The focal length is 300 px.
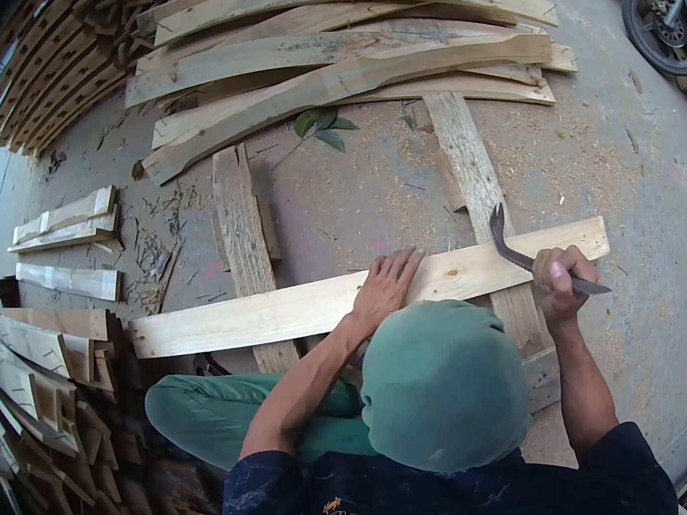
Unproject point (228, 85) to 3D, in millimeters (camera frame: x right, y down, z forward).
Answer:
(-356, -492, 712)

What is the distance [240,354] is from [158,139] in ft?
2.179

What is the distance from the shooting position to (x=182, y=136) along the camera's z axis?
0.654m

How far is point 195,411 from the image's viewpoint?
1.196ft

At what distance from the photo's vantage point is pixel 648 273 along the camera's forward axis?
56.7cm

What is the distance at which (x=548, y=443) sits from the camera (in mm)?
576

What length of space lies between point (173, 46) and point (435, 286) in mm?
1007

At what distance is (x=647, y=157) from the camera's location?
1.939 ft

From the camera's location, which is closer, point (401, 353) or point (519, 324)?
point (401, 353)

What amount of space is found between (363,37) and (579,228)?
2.276ft

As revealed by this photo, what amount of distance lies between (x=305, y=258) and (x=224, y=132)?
0.385m

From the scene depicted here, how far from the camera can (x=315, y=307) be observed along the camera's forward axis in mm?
547

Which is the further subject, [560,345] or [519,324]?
[519,324]

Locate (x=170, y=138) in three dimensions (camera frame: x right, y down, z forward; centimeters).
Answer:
(-49.3, -32.3, 67.2)

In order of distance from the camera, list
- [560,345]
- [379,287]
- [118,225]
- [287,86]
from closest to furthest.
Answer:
[560,345] → [379,287] → [287,86] → [118,225]

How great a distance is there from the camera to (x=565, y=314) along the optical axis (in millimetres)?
258

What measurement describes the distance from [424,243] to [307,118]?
42.5 cm

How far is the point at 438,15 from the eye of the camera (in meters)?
0.606

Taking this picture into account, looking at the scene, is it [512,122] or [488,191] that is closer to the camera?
[488,191]

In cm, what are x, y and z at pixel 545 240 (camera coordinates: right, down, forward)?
(41.2, -3.6, 50.4)

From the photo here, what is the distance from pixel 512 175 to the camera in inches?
25.28

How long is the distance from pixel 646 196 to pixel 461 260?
82.5cm

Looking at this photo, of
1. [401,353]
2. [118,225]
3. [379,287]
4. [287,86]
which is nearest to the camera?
[401,353]
